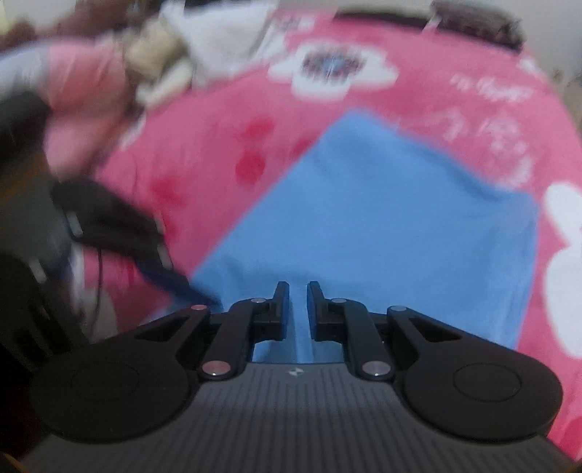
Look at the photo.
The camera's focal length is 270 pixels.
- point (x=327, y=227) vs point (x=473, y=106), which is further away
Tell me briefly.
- Point (x=473, y=106) sits farther back.
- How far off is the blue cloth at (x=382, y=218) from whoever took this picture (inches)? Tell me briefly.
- Depth: 7.1in.
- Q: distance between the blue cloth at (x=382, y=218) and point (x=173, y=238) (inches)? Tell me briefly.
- Around 7.3in.
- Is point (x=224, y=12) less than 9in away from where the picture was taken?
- no
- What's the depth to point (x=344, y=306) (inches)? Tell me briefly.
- Approximately 3.7in.
